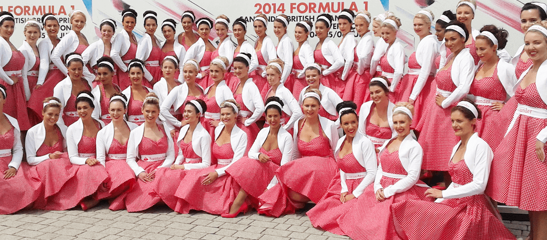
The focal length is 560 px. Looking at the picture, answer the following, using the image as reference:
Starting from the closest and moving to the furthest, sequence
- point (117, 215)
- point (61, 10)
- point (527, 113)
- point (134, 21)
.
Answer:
point (527, 113) < point (117, 215) < point (134, 21) < point (61, 10)

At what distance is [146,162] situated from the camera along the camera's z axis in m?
5.45

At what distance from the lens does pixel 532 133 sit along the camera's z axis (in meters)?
3.79

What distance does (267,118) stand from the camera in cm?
527

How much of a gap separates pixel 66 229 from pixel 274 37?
12.2ft

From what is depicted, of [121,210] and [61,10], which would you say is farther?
[61,10]

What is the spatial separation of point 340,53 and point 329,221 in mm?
2161

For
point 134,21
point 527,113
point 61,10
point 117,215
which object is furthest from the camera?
point 61,10

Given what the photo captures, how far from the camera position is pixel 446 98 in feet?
15.2

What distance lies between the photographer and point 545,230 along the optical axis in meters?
3.84

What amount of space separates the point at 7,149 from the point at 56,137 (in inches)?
18.1

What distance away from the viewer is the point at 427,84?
529cm

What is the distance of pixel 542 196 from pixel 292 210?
215 centimetres

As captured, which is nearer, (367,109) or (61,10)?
(367,109)

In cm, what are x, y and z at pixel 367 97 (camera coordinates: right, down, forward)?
(96, -23, 579)

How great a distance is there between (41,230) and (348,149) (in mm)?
2655

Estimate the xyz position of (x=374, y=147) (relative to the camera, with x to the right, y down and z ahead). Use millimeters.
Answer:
(852, 234, 4792)

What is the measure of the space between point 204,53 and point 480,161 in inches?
146

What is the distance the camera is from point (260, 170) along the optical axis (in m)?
5.17

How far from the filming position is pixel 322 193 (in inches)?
198

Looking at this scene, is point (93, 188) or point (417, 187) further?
point (93, 188)

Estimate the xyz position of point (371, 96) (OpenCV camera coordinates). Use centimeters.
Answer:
(88, -21, 507)

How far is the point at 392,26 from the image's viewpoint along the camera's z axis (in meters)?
5.61
